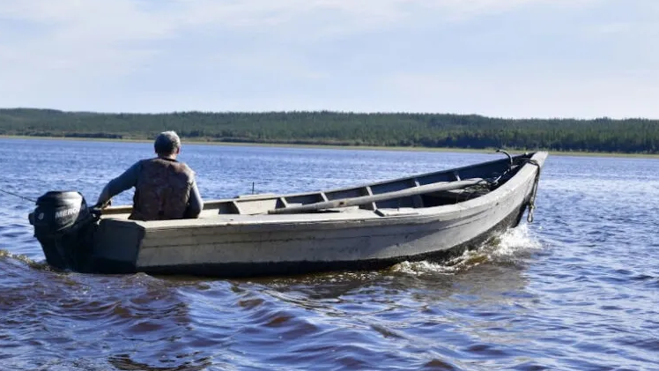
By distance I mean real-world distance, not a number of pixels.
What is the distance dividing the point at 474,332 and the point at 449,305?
1.33 m

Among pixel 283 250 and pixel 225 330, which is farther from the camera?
pixel 283 250

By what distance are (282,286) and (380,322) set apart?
6.16 feet

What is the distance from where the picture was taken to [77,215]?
28.6 ft

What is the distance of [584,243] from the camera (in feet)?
50.7

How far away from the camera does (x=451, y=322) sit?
8089 millimetres

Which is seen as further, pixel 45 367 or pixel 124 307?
pixel 124 307

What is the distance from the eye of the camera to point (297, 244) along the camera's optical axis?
973 centimetres

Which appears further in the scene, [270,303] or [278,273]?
[278,273]

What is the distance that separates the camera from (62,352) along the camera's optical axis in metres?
6.17

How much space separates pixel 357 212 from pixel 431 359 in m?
4.32

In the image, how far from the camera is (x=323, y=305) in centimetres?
860

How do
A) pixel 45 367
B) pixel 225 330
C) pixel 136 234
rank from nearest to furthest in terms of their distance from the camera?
pixel 45 367 → pixel 225 330 → pixel 136 234

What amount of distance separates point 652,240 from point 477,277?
673 centimetres

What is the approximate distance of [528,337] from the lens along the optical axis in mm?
7526

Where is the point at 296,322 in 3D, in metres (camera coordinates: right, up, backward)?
(-0.28, -1.18, -7.51)

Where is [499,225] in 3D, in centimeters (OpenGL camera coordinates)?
(251, -59, -1304)

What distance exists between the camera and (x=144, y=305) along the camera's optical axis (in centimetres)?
783

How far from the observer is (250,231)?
30.5ft

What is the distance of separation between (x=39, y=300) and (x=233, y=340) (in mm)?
2031

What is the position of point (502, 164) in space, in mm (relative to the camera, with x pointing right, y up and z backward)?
(3138, 382, -15986)

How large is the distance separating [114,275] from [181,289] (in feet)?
2.69

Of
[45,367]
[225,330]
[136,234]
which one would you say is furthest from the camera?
[136,234]
